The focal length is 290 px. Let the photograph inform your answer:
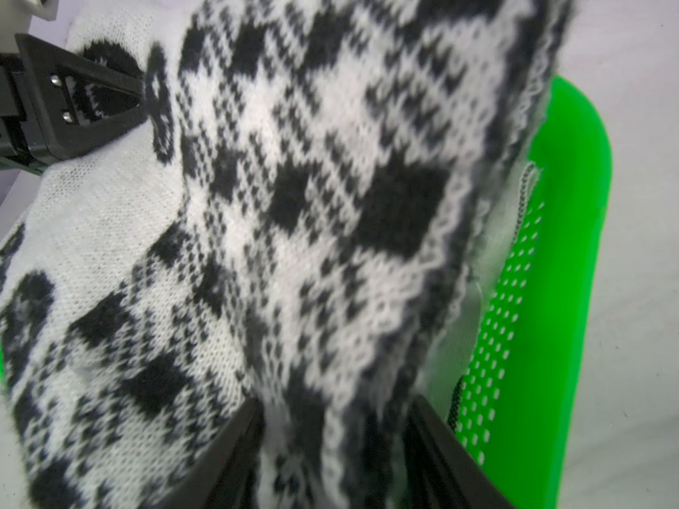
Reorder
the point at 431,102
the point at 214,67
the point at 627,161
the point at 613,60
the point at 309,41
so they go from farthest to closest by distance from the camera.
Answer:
1. the point at 613,60
2. the point at 627,161
3. the point at 214,67
4. the point at 309,41
5. the point at 431,102

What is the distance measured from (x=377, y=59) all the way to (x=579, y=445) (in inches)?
8.05

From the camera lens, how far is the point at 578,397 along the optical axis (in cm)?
16.5

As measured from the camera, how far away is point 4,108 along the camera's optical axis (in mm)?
166

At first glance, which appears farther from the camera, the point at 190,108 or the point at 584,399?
the point at 584,399

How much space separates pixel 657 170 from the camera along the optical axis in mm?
194

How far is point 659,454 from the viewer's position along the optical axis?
14.8cm

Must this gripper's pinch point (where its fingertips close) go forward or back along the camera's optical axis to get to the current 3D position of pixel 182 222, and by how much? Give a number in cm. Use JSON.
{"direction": "forward", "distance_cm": 5.7}

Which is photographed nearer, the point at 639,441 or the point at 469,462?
the point at 469,462

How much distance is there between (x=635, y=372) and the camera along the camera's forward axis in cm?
16.1

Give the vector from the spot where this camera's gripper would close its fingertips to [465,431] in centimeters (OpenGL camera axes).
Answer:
(5.7, -2.3, -3.1)

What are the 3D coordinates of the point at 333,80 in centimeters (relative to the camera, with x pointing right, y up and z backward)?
(-0.2, 4.6, -7.9)

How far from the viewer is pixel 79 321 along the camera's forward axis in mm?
144

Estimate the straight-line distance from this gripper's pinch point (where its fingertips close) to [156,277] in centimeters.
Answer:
11.5

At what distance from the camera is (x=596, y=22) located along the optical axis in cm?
25.2

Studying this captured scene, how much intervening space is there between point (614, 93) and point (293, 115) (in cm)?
27.3

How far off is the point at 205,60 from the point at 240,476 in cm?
15.1

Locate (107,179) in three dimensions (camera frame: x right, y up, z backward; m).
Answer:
(-0.154, 0.047, -0.184)

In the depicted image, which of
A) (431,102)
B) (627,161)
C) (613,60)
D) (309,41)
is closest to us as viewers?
(431,102)

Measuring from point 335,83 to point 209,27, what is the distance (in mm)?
90

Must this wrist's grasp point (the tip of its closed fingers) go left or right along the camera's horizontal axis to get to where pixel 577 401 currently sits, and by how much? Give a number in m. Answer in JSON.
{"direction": "right", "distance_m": 0.136}

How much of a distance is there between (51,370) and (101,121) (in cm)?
15.3

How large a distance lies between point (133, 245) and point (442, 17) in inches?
6.95

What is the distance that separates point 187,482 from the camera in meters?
0.06

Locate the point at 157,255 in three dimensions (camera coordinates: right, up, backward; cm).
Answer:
(-10.0, -0.1, -15.4)

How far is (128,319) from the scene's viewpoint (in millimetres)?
143

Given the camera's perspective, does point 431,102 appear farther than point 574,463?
No
